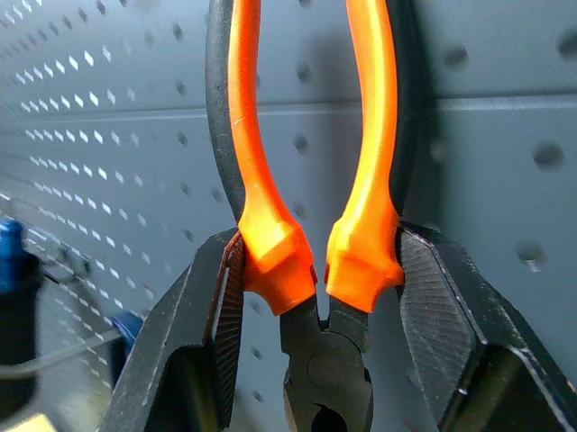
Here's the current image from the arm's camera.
**Looking at this photo, what's the depth of pixel (361, 385)?
1: 15.5 cm
2: 8.6 cm
3: 4.7 cm**
2: 8.6 cm

**distance from camera to pixel (333, 232)?
1: 12.2 cm
2: 17.4 cm
3: 8.6 cm**
3: 8.6 cm

**How far off is pixel (526, 20) from whoever took this picture?
1: 8.0 cm
2: 13.7 cm**
1: 8.0 cm

**distance camera pixel (68, 183)
1: 212.6 cm
2: 52.2 cm
3: 25.9 cm
4: 105.4 cm**
3: 25.9 cm

**How far does the camera sit from pixel (217, 96)?
1: 8.6 cm
2: 2.2 cm
3: 4.3 cm
4: 17.0 cm**
1: 8.6 cm

**What's the z-distance of pixel (314, 148) from the camera?
1: 24.4 cm
2: 12.2 cm**
2: 12.2 cm

